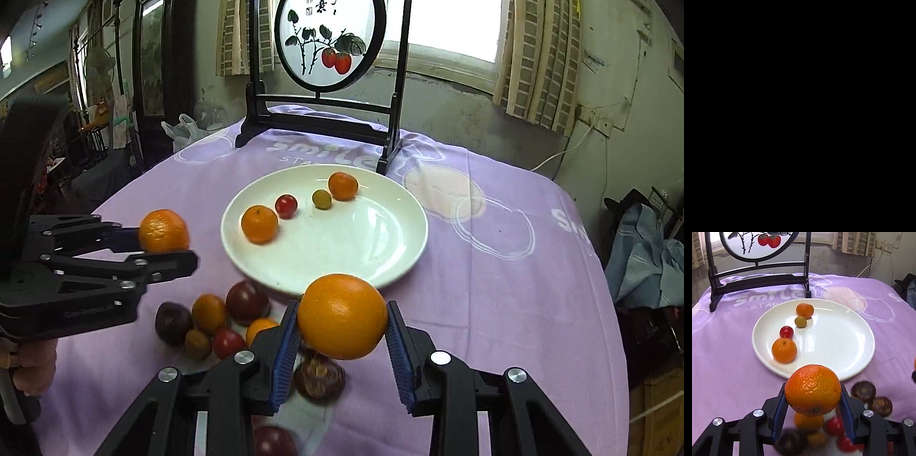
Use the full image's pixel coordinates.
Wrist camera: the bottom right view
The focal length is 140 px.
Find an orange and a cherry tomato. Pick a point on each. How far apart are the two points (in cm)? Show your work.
Orange: pixel (812, 389), depth ≈ 8.9 cm
Cherry tomato: pixel (786, 332), depth ≈ 27.4 cm
Difference in the image plane ≈ 8.4 cm
Depth difference = 27.4 − 8.9 = 18.5 cm
Total distance = √(difference in the image plane² + depth difference²) = √(8.4² + 18.5²) = 20.3 cm
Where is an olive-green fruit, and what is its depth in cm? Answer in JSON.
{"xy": [800, 321], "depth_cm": 31.3}
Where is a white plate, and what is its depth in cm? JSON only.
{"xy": [837, 344], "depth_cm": 29.5}
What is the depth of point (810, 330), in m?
0.319
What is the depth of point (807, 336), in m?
0.305
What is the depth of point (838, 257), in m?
0.915
